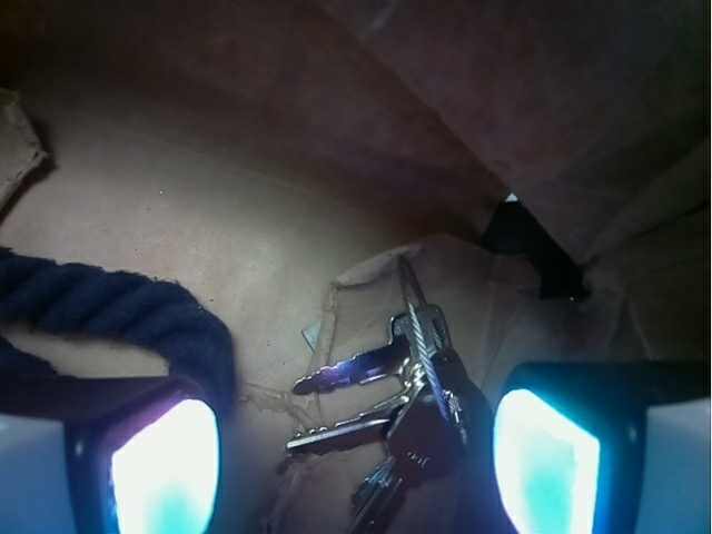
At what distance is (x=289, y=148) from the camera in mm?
119

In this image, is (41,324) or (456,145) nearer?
(41,324)

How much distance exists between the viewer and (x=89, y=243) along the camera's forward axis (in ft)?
0.336

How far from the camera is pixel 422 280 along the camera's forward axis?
11.4 cm

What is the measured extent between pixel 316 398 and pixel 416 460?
33 mm

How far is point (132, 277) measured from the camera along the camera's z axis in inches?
3.67

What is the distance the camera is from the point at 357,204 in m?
0.122

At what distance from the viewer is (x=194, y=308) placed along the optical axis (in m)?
0.095

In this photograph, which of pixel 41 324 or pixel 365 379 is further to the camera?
pixel 365 379

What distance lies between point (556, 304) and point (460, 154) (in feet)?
0.179

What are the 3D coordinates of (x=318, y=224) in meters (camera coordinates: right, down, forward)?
(-0.007, -0.016, 0.119)

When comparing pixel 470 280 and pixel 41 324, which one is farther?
pixel 470 280

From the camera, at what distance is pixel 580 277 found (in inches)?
3.73

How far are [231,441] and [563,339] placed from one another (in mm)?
97

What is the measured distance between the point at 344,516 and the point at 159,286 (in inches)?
3.20

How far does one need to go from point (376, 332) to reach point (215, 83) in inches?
3.58

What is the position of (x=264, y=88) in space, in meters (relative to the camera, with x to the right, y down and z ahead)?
(-0.023, -0.057, 0.111)

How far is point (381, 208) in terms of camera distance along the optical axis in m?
0.123

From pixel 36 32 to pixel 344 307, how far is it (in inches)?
5.04

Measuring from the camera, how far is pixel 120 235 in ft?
0.345

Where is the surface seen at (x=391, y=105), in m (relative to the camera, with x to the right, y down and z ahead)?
(0.016, -0.051, 0.110)
